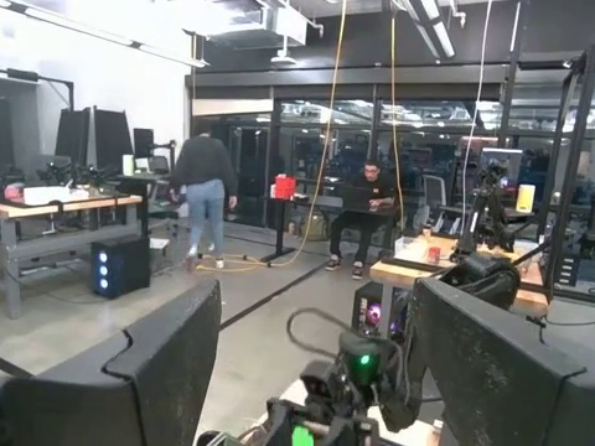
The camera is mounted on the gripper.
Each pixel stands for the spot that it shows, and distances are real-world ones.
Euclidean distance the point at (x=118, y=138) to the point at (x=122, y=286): 1753 millimetres
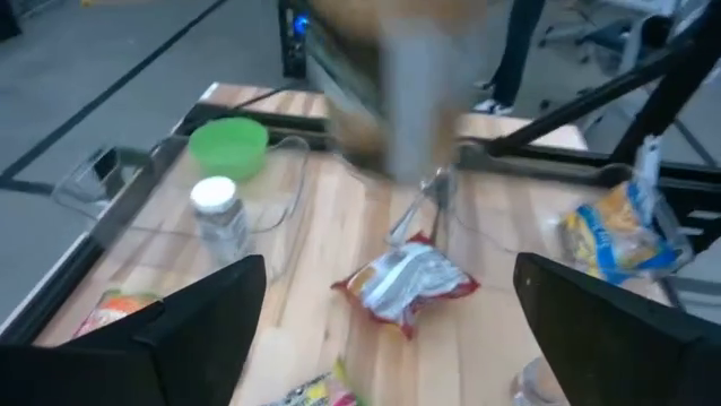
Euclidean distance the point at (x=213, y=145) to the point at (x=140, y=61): 2618 millimetres
